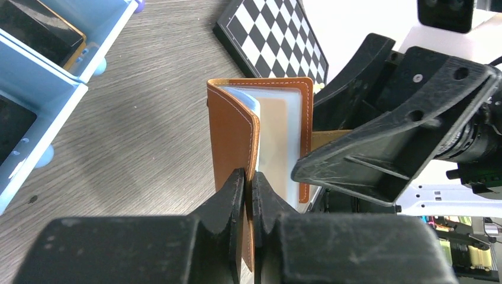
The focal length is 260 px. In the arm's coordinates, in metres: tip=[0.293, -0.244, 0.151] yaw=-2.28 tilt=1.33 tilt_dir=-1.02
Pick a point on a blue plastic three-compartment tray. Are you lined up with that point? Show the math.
Blue plastic three-compartment tray: at (46, 88)
Spot straight below the gripper: (128, 191)
Error right in the picture ≈ -0.086 m
Error up in the picture ≈ 0.048 m
Picture right, in the arm's axes = (cos(yaw), sin(yaw)) = (cos(-2.28), sin(-2.28)) = (-0.651, -0.759)
Picture up, in the arm's axes = (-sin(yaw), cos(yaw)) = (0.759, -0.651)
Move = error right × picture right + error up × picture up = -0.086 × (-0.651, -0.759) + 0.048 × (0.759, -0.651) = (0.092, 0.034) m
New position = tip + move = (0.293, -0.244) + (0.092, 0.034) = (0.385, -0.210) m
Distance to move = √(0.092² + 0.034²) = 0.098 m
Lined up (within 0.02 m)? 0.098 ≥ 0.02, so no
